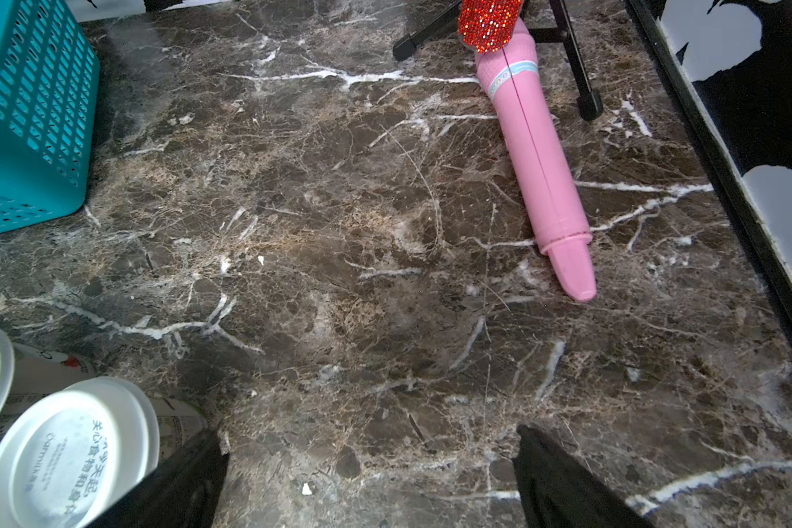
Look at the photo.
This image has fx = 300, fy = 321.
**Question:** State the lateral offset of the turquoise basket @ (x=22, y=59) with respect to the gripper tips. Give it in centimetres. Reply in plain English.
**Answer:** Compared with the fingertips, the turquoise basket @ (x=22, y=59) sits off to the side by 26.9 centimetres to the left.

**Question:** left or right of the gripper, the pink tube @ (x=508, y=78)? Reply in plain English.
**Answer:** Measured against the claw, the pink tube @ (x=508, y=78) lies right.

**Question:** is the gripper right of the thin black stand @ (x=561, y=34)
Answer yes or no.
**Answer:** No

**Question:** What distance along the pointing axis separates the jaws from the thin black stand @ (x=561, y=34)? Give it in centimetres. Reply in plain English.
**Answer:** The approach-axis offset between the TCP and the thin black stand @ (x=561, y=34) is 23.3 centimetres.

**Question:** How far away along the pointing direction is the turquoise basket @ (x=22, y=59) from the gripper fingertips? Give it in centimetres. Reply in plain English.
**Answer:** To be level with the turquoise basket @ (x=22, y=59), the gripper must still advance 21.0 centimetres.

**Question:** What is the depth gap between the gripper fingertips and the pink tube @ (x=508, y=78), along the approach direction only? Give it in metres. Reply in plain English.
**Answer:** The approach-axis offset between the TCP and the pink tube @ (x=508, y=78) is 0.214 metres.

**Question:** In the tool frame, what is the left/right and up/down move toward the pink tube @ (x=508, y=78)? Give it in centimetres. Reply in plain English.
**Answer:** To line the gripper up with the pink tube @ (x=508, y=78) in its own frame, it should move 11.2 centimetres to the right and 11.1 centimetres up.

